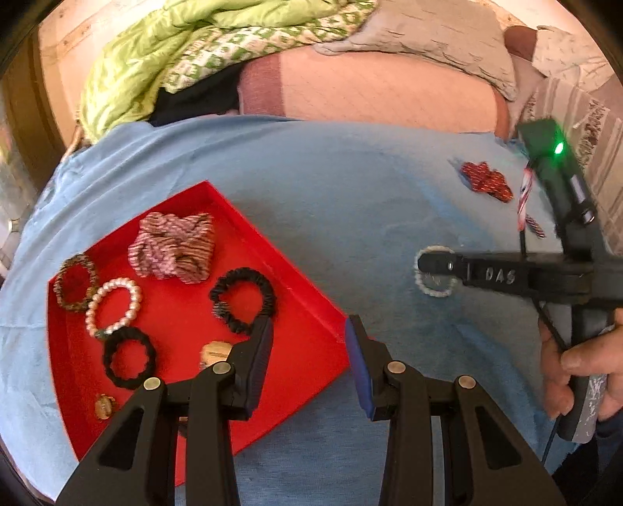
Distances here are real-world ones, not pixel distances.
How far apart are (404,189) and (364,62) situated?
1.241 ft

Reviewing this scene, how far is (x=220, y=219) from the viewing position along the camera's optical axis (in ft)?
0.81

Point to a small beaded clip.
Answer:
(535, 226)

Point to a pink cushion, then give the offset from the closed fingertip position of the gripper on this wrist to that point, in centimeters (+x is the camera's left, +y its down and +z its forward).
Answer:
(381, 89), offset (-16.9, -43.6, 30.9)

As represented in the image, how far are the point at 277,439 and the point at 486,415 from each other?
0.13m

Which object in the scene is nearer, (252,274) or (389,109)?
(252,274)

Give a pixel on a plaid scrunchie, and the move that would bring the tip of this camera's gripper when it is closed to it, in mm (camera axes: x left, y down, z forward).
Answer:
(173, 246), offset (115, -46, 49)

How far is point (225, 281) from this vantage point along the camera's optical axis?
0.19m

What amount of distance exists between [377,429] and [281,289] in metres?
0.13

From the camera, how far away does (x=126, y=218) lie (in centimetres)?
25.3

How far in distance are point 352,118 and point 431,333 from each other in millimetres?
505

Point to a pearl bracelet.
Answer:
(114, 307)

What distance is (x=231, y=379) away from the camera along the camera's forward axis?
71mm

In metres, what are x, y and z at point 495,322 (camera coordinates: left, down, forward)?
(-0.181, 0.061, 0.176)

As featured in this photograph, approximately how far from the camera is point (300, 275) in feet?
0.55

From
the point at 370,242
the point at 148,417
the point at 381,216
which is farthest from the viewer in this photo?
the point at 381,216

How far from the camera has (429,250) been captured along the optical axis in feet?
0.75

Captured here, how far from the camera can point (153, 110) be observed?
420 mm

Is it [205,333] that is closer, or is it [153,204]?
[205,333]

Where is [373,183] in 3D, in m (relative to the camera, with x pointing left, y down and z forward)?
(-0.086, -0.103, 0.302)

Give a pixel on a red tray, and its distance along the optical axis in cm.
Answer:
(311,338), 17.3 cm

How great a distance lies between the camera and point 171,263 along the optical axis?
0.553 ft
